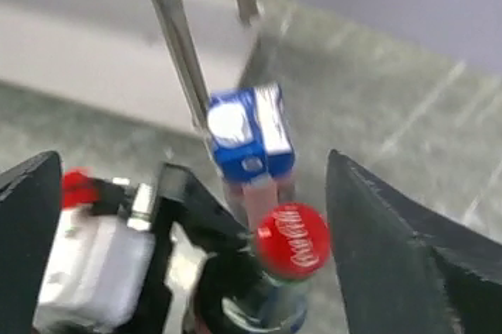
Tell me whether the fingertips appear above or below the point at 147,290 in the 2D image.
above

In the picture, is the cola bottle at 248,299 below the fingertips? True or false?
true

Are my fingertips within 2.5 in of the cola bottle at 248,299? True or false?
false

